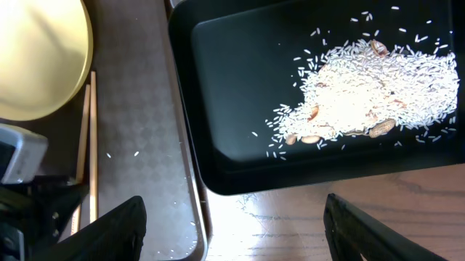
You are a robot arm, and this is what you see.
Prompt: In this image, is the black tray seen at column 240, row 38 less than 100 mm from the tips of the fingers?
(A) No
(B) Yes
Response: A

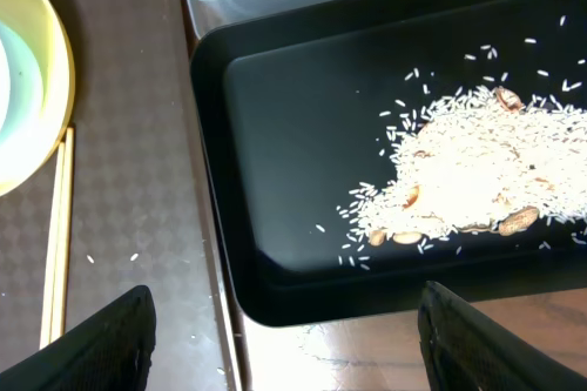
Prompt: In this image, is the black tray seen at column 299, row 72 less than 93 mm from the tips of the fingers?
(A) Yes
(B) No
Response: B

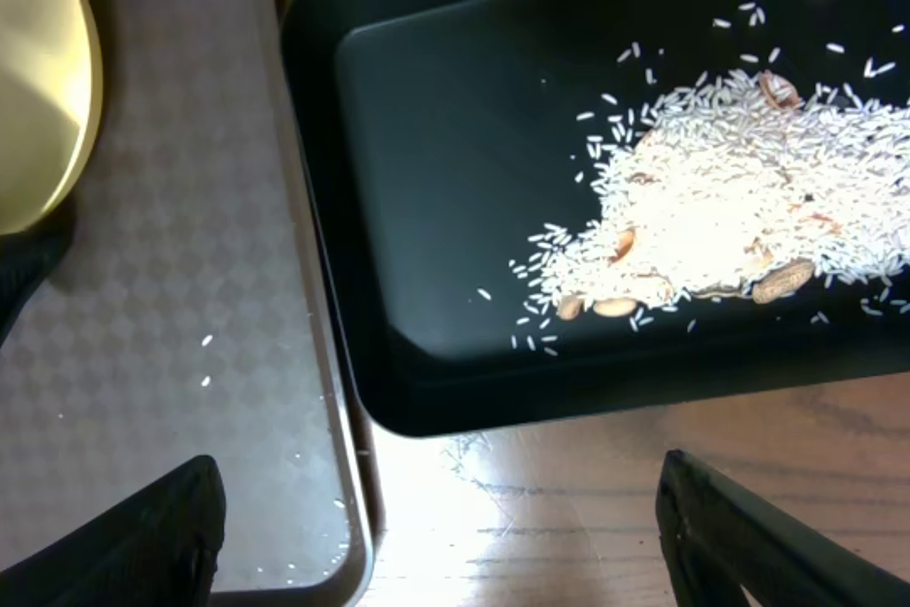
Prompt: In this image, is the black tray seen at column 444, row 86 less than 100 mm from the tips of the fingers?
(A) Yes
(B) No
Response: B

